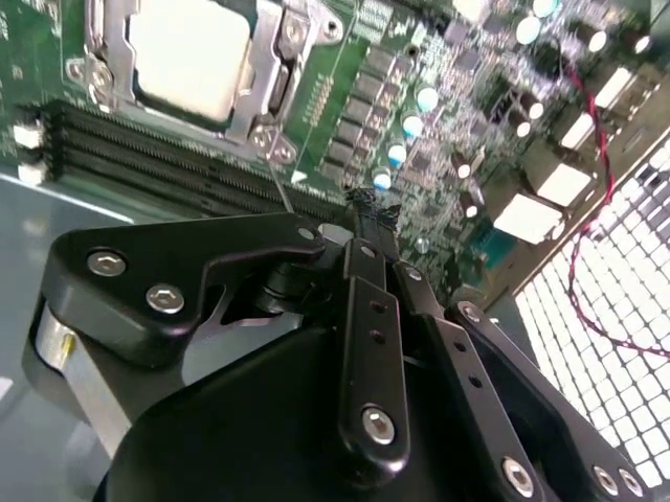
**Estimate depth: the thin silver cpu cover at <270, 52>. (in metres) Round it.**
around 0.16 metres

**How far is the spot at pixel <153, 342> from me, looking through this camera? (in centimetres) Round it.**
around 7 centimetres

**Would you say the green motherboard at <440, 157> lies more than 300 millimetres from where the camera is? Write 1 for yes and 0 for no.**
0

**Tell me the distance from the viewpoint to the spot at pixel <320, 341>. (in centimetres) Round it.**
around 8 centimetres

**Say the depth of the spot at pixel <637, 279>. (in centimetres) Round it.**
around 13 centimetres

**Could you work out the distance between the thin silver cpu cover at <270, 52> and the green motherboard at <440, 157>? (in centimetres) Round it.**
around 8 centimetres

